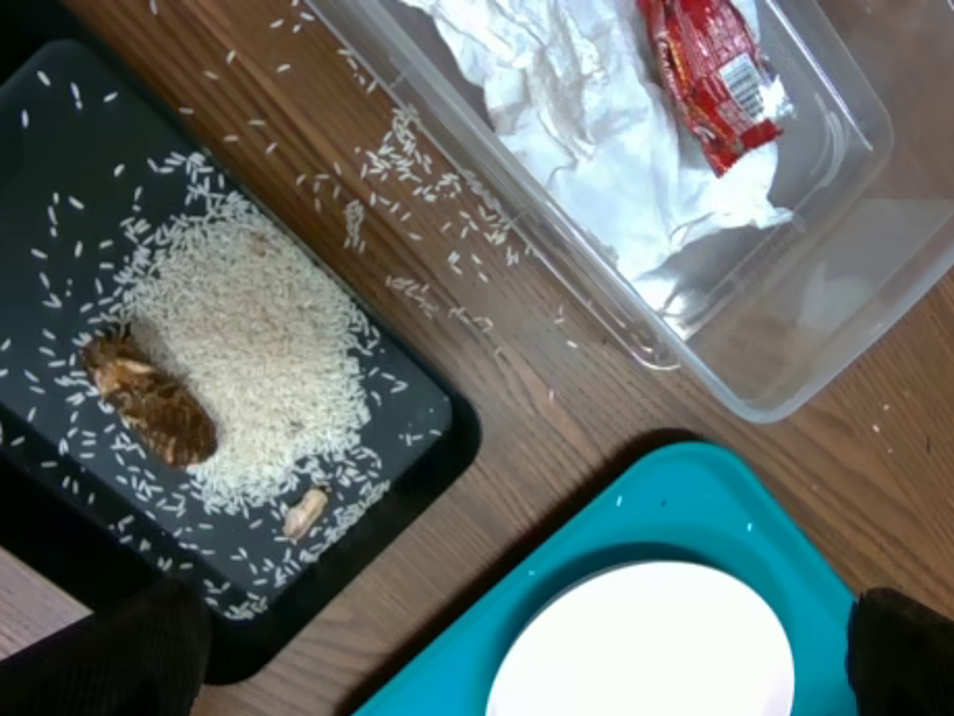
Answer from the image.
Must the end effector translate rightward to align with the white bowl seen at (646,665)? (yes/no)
Yes
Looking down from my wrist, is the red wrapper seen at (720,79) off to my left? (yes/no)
No
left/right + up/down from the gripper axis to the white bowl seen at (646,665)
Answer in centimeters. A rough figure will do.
Go 7 centimeters right and 25 centimeters down.
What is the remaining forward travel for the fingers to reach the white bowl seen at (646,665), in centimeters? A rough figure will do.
21 centimeters along the approach axis.
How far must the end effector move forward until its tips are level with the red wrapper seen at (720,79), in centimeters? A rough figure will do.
27 centimeters from the fingertips.
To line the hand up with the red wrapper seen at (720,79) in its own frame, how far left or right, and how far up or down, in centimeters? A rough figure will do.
Shift 9 centimeters right and 6 centimeters up.
